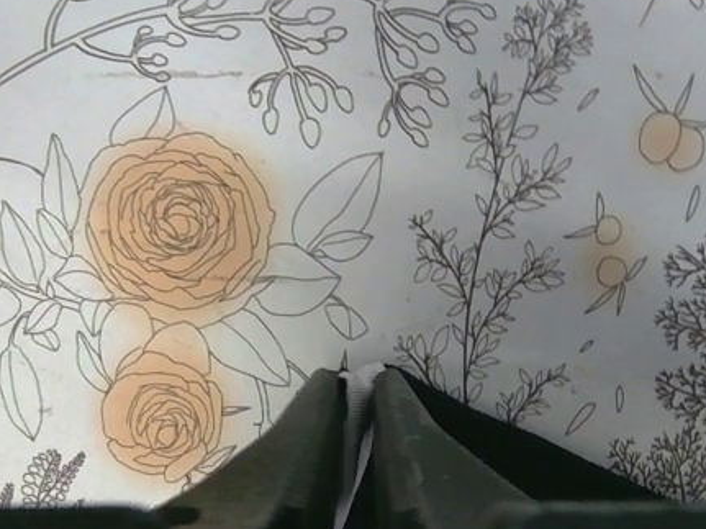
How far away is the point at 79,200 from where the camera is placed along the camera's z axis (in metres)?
0.148

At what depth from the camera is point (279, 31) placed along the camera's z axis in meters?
0.148

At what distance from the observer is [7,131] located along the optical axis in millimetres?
146

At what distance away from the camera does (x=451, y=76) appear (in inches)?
5.90

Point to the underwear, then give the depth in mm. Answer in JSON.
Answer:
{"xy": [551, 462], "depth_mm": 154}

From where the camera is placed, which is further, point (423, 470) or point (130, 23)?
point (130, 23)

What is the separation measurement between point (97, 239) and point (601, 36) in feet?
0.375

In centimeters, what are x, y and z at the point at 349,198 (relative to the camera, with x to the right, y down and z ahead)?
(-0.1, -1.4, 15.0)

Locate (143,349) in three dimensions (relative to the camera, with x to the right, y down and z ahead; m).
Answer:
(-0.045, 0.018, 0.150)

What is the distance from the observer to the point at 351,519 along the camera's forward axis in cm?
15.1

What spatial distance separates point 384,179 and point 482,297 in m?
0.033

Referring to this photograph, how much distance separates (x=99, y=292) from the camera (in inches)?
5.87

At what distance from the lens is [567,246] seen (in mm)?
153

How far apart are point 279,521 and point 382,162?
0.092 meters

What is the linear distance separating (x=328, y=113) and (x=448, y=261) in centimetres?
4.0

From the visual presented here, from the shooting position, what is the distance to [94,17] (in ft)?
0.478

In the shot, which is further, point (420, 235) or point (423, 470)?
point (420, 235)
